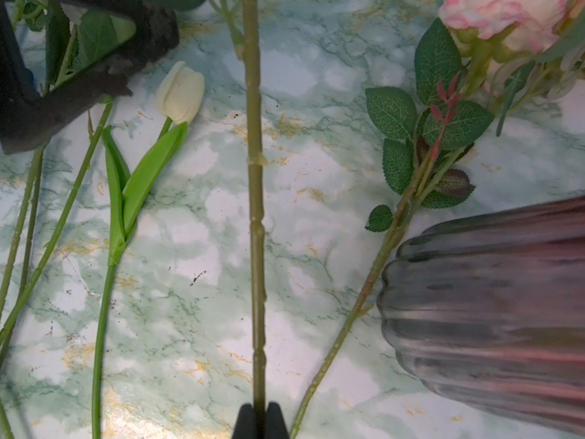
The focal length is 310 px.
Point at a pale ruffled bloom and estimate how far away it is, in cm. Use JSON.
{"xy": [498, 3], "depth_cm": 19.4}
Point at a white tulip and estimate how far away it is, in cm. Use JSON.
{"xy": [181, 92], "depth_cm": 24.4}
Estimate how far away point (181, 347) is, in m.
0.235
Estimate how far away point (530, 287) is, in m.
0.105
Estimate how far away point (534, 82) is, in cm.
20.0
